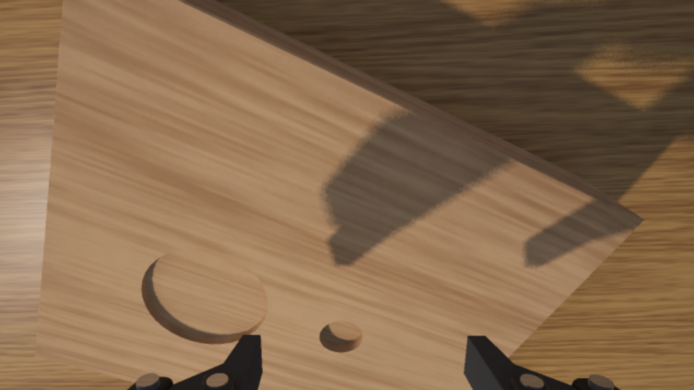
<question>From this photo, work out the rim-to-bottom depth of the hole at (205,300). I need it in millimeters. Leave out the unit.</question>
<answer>4</answer>
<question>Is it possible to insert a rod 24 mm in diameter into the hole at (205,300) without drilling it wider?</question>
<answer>Yes.</answer>
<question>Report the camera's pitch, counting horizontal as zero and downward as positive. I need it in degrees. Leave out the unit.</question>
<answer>64</answer>
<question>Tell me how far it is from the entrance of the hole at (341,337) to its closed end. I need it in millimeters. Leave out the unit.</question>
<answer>4</answer>
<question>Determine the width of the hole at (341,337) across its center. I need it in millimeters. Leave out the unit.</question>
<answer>17</answer>
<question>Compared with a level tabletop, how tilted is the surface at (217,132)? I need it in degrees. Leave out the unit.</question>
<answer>0</answer>
